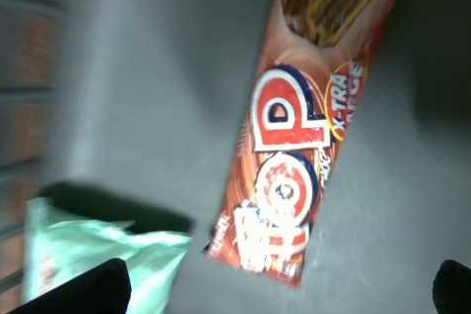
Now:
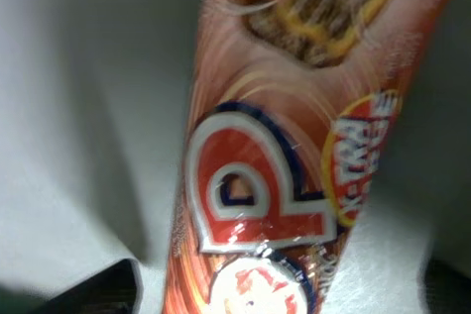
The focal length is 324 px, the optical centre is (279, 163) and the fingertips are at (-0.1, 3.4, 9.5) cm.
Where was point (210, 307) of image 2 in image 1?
[255, 188]
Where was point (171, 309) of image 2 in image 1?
[230, 195]
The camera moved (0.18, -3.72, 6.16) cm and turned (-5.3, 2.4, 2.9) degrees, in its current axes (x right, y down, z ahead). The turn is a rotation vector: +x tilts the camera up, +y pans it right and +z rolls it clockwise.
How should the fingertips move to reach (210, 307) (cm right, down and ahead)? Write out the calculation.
Same point in image 1: (255, 188)
Lens distortion: small
Corrected for the turn = (255, 188) rotated by (5.3, -2.4, -2.9) degrees = (242, 160)
Disparity in y = 160 - 307 = -147 px
Pixels from centre = 160 - 163 = -3 px
Depth = (focal length × move down - pixels from centre × move ahead) / disparity = (324 × (-3.72) - (-3) × 6.16) / (-147) = (-1205.28 - (-18.48)) / (-147) = -1186.8 / (-147) = 8.1 cm
Right of the camera = (x - centre x) × depth / focal length = (210 - 279) × 8.1 / 324 = -1.7 cm
Down from the camera = (y - centre y) × depth / focal length = (307 - 163) × 8.1 / 324 = 3.6 cm
From the fingertips = (right, down, depth) - fingertips = (-1.7, 3.6, 8.1) - (-0.1, 3.4, 9.5) = (-1.6, 0.2, -1.4) cm
Would the fingertips close on that exact spot? yes
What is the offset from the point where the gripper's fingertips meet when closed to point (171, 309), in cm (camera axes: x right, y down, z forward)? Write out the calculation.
Same point in image 1: (230, 195)
Lens distortion: small
Corrected for the turn = (230, 195) rotated by (5.3, -2.4, -2.9) degrees = (217, 168)
Disparity in y = 168 - 309 = -141 px
Pixels from centre = 168 - 163 = 5 px
Depth = (focal length × move down - pixels from centre × move ahead) / disparity = (324 × (-3.72) - 5 × 6.16) / (-141) = (-1205.28 - 30.8) / (-141) = -1236.08 / (-141) = 8.8 cm
Right of the camera = (x - centre x) × depth / focal length = (171 - 279) × 8.8 / 324 = -2.9 cm
Down from the camera = (y - centre y) × depth / focal length = (309 - 163) × 8.8 / 324 = 4.0 cm
From the fingertips = (right, down, depth) - fingertips = (-2.9, 4.0, 8.8) - (-0.1, 3.4, 9.5) = (-2.8, 0.6, -0.7) cm
Would the fingertips close on that exact spot? maybe
